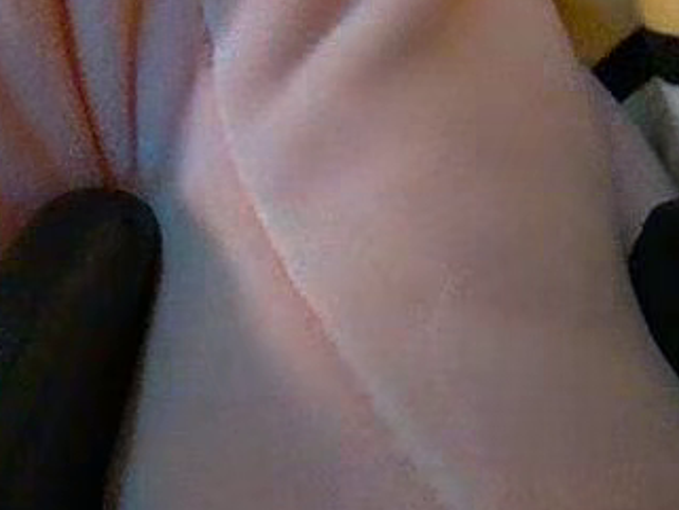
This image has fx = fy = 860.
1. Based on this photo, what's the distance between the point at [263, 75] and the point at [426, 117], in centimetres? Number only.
1.8
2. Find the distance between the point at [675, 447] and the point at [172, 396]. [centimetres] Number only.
4.5
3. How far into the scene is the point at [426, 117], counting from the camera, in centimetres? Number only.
8.7
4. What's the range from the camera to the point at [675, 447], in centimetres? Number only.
7.8
